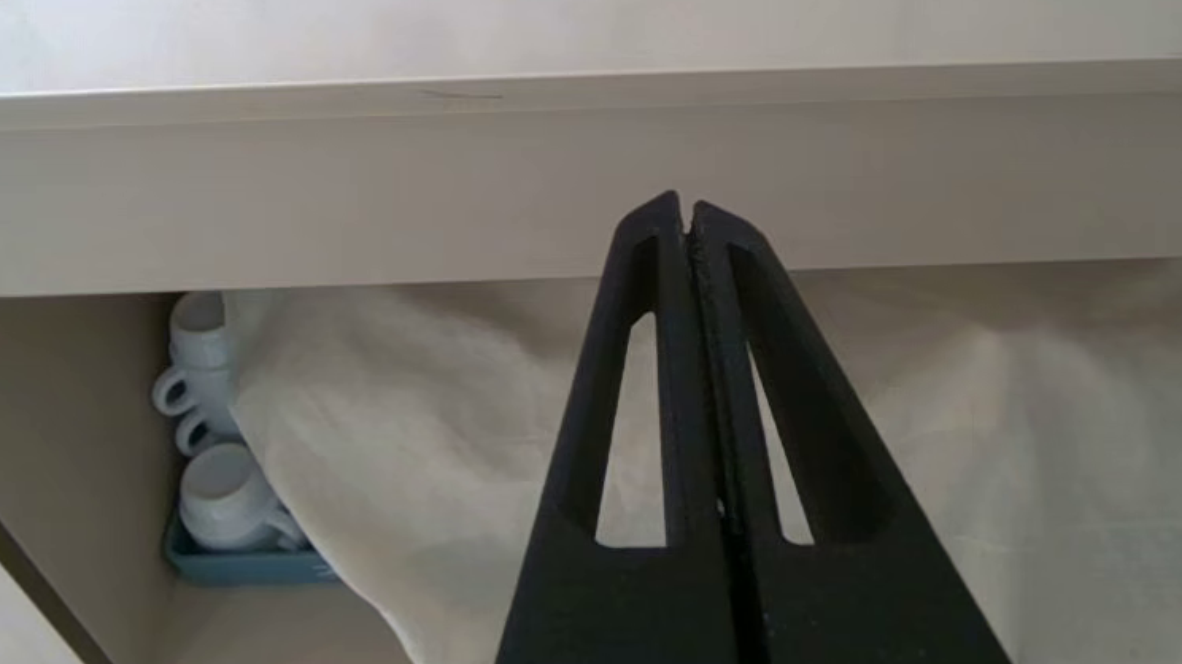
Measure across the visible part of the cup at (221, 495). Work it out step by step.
Real span ~ 7.9 cm
Opposite edges: (197, 456), (255, 549)
Span in the image = sqrt((255 - 197)**2 + (549 - 456)**2) = 110 px
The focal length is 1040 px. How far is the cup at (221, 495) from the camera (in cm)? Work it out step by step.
Depth = focal length * real span / span in the image = 1040 * 7.9 / 110 = 74.7 cm
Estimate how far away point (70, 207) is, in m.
0.400
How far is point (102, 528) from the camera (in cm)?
67.1
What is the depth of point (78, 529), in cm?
64.0
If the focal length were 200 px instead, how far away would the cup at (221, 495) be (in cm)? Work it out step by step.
Depth = focal length * real span / span in the image = 200 * 7.9 / 110 = 14.4 cm
